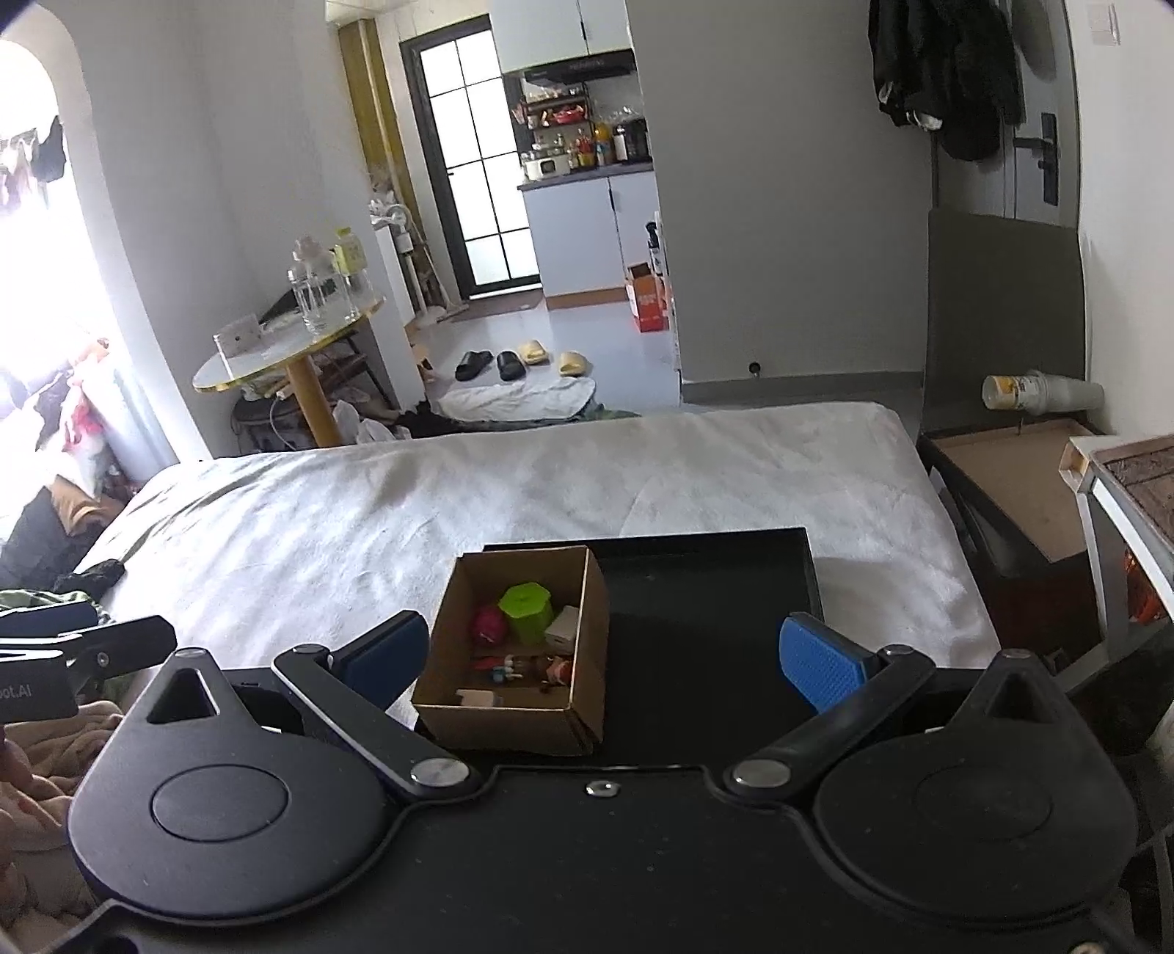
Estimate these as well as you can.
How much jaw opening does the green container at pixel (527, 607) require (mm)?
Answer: Approximately 50 mm.
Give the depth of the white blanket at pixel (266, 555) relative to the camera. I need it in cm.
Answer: 86 cm, roughly.
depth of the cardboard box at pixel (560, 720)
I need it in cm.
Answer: About 43 cm.
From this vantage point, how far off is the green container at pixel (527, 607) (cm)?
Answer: It's roughly 58 cm from the lens.
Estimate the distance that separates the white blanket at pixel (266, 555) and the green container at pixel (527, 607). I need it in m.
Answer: Roughly 0.61 m.
